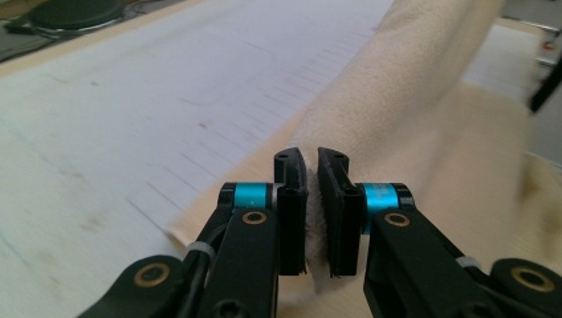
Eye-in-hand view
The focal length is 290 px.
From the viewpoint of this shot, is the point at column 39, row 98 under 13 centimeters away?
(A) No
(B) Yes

(A)

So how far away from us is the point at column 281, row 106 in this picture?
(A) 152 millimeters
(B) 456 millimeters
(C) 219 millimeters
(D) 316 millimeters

(D)

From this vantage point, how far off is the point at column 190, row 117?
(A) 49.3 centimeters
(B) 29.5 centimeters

(B)

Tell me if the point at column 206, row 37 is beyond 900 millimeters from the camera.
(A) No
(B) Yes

(A)

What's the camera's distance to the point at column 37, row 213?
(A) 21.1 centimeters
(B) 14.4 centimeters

(A)

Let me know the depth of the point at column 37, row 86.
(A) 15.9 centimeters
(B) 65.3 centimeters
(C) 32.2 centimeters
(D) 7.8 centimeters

(C)

